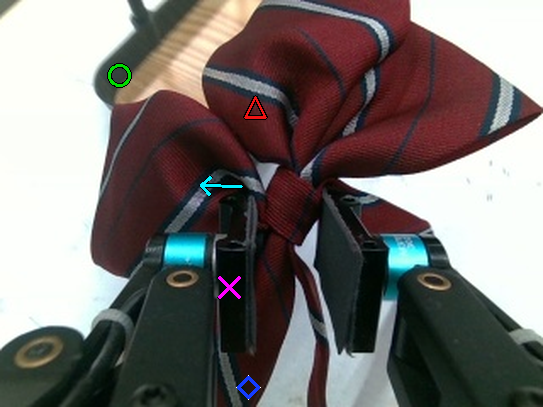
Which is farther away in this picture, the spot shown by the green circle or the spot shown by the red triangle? the spot shown by the green circle
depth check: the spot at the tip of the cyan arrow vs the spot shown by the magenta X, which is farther the spot at the tip of the cyan arrow
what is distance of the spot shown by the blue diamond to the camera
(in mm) roughly 94 mm
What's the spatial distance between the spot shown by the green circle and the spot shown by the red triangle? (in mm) roughly 160 mm
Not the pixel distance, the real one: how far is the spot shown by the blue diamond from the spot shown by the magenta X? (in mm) roughly 35 mm
